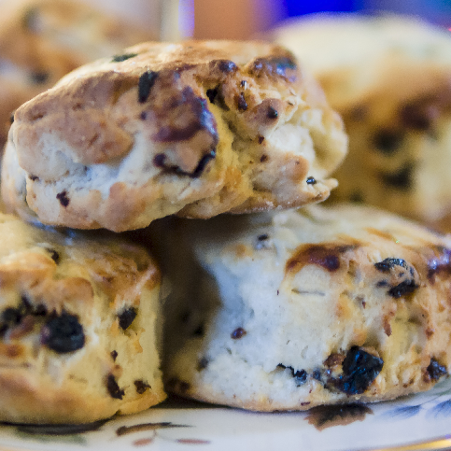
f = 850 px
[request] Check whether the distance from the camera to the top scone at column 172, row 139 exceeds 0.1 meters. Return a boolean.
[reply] True
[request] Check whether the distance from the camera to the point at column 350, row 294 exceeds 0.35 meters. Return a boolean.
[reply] False
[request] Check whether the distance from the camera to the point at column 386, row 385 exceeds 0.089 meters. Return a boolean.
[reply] True
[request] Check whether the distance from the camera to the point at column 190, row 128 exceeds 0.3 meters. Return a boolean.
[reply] False
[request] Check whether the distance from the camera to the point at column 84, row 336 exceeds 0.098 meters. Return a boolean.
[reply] True
